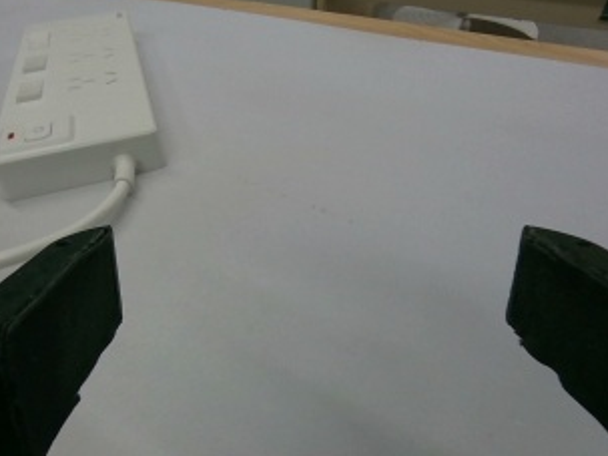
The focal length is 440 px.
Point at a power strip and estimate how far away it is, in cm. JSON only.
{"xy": [75, 121], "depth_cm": 24.3}
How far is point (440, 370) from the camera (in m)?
0.152
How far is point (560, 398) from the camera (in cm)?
14.3
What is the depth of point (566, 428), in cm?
13.6
